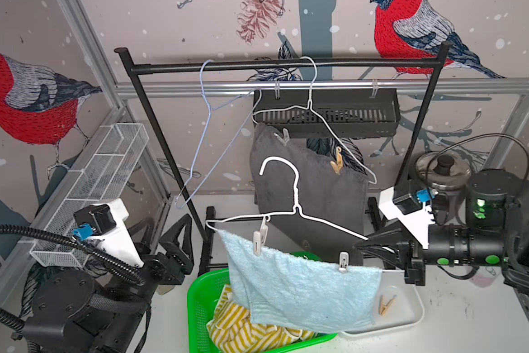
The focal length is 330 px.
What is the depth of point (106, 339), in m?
0.376
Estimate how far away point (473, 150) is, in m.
1.155
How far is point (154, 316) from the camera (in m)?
0.950
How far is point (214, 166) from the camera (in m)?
0.760
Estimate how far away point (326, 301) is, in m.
0.660
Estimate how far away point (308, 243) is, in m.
1.030
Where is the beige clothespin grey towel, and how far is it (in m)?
(285, 139), 0.817 m
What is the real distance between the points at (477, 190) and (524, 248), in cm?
9.7
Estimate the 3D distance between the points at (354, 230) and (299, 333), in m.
0.438
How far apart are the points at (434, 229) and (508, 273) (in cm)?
10.2
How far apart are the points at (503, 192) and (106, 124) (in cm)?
97.5
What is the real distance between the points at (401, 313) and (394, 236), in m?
0.527
